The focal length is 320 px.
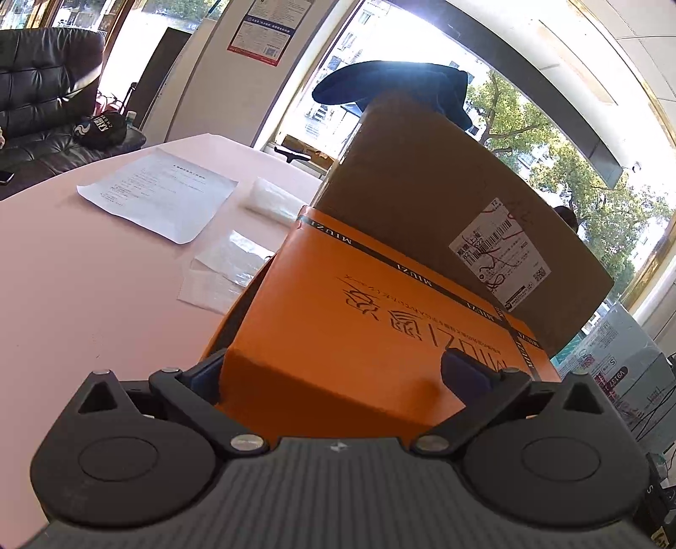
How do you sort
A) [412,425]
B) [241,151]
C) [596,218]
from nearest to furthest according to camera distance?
[412,425], [241,151], [596,218]

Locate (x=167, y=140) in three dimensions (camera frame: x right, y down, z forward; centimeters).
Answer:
(-89.7, -69.8, 137.0)

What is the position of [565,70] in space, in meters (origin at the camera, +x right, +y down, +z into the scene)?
(2.316, -2.093, 2.089)

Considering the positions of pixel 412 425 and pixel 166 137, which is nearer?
pixel 412 425

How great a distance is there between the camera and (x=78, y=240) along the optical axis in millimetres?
273

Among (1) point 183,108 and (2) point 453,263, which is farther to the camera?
(1) point 183,108

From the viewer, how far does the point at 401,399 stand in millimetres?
123

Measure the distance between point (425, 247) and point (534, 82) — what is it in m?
3.760

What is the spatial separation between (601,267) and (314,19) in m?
1.451

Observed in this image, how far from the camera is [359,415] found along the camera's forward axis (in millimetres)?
113

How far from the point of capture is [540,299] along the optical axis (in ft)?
1.107

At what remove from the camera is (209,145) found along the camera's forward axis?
73.3 cm

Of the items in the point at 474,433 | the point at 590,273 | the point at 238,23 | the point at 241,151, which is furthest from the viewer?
the point at 238,23

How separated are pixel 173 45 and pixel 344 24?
1.077 meters

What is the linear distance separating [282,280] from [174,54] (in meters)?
2.103

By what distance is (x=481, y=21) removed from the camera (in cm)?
229.2

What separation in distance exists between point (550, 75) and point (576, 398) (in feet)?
13.025

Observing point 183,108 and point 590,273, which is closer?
point 590,273

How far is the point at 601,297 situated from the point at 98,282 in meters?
0.627

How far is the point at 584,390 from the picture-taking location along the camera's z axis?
7.0 cm

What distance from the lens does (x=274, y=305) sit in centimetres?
13.8

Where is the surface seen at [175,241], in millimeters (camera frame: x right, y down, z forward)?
(-213, -43, 371)

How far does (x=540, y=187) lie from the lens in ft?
10.712
